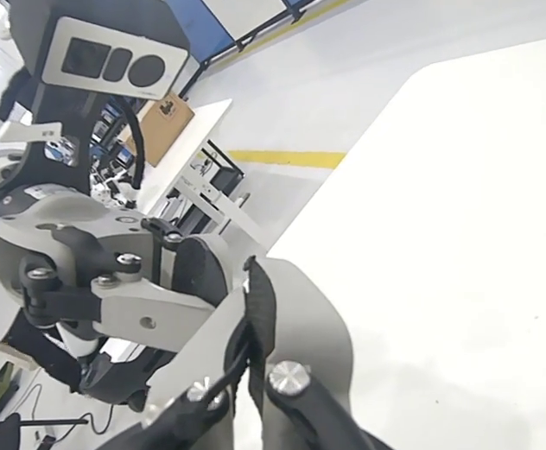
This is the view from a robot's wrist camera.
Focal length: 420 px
> How far into the scene is point x=335, y=116, counting from the camera? Round it.
7 ft
> need distance point x=335, y=116 to point x=542, y=153
Round it.
6 ft
> Identify whichever of point x=424, y=28 and point x=192, y=8 lies farther from the camera.
Point x=192, y=8
> Give the 3D distance separating point x=60, y=427 and point x=192, y=8. Round it.
14 ft
> Can you see whether point x=347, y=105 or point x=484, y=48 is farther from the camera?
Point x=347, y=105
> Say the depth of point x=60, y=427. Round it.
8 ft
> what is distance between point x=484, y=48 and point x=347, y=105
Round it.
2 ft
